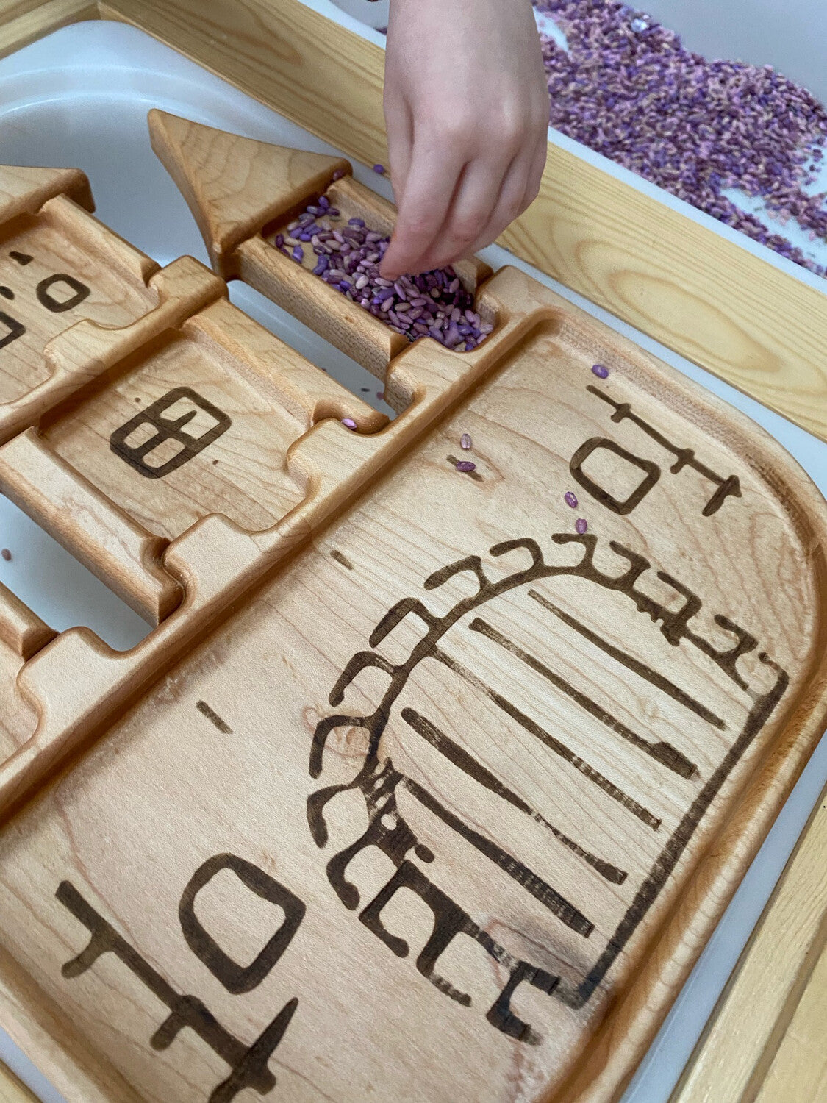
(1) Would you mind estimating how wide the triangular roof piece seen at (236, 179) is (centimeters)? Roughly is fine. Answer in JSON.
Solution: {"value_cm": 6}
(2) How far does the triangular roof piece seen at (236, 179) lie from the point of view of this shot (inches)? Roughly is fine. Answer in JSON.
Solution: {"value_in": 18}
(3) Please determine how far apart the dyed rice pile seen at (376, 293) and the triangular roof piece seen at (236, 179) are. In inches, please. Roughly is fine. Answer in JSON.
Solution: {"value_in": 3}
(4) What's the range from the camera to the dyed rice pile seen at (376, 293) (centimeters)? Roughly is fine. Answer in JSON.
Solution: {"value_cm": 45}
